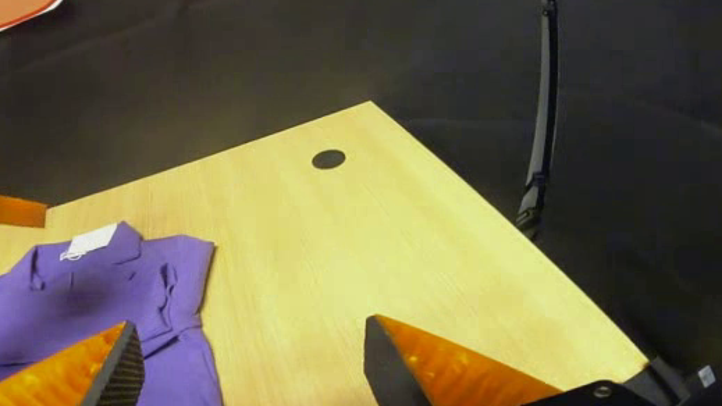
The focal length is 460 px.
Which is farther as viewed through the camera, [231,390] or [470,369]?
[231,390]

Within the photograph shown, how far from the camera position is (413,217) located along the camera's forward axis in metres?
0.576

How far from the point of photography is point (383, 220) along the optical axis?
0.580m

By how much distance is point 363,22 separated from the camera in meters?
0.681

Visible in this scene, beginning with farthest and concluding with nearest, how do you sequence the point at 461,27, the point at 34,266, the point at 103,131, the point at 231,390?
1. the point at 461,27
2. the point at 103,131
3. the point at 34,266
4. the point at 231,390

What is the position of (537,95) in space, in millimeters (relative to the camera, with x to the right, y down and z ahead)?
(367, -224, 834)

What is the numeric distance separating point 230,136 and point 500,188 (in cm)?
61.1

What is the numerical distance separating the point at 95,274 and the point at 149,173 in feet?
0.903

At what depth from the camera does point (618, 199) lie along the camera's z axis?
865mm

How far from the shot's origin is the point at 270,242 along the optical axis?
0.574 metres

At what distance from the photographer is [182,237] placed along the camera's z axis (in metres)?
0.574

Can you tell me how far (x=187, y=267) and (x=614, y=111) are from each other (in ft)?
2.600

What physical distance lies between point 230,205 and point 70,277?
27.1 cm

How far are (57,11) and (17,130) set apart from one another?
24.6cm

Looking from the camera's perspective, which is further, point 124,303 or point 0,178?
point 0,178

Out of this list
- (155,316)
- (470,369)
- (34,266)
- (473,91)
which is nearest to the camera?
(470,369)

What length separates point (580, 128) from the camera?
0.849m

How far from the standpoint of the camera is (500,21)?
0.722 meters

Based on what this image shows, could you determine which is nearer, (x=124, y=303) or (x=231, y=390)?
(x=231, y=390)

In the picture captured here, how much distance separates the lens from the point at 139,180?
74.6 centimetres

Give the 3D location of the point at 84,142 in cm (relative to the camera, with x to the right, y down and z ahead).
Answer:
(-45.4, -10.6, 63.3)

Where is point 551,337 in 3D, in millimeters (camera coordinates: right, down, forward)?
(195, 151, 396)

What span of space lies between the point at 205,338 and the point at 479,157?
69.4 centimetres
